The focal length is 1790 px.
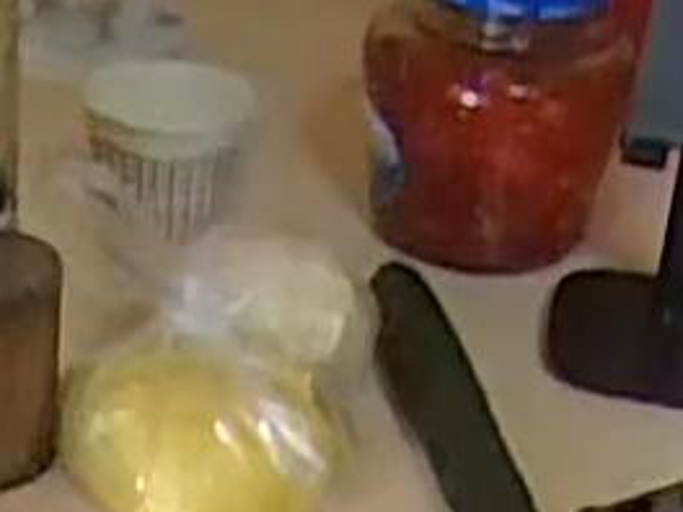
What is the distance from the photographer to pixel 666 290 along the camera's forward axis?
800 millimetres

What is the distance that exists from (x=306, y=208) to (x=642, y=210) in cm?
16.7

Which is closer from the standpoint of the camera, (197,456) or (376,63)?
(197,456)

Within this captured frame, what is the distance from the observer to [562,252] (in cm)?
86.7

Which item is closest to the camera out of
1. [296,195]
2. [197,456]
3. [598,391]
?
[197,456]

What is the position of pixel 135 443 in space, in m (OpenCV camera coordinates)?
(-0.071, 0.065, 0.619)

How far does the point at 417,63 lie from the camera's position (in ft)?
2.64

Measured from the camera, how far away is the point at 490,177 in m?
0.82

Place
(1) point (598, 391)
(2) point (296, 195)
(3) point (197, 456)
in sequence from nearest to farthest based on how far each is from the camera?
(3) point (197, 456) < (1) point (598, 391) < (2) point (296, 195)

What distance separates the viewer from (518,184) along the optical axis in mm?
821

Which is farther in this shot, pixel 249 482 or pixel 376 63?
pixel 376 63

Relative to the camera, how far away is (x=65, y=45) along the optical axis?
1.11 meters

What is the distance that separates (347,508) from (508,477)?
0.07m

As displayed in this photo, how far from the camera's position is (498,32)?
31.82 inches

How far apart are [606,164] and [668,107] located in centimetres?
12.3

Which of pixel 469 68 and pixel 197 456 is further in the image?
pixel 469 68

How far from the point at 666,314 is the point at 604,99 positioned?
11.5cm

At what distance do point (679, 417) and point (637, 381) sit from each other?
2.4 centimetres

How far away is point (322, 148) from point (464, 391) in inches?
12.87

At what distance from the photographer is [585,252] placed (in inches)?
34.48

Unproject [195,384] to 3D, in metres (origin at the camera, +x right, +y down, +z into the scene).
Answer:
(-0.051, 0.045, 0.626)

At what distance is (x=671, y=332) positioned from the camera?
0.79 metres

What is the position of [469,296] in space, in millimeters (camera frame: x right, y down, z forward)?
(61, 19, 851)
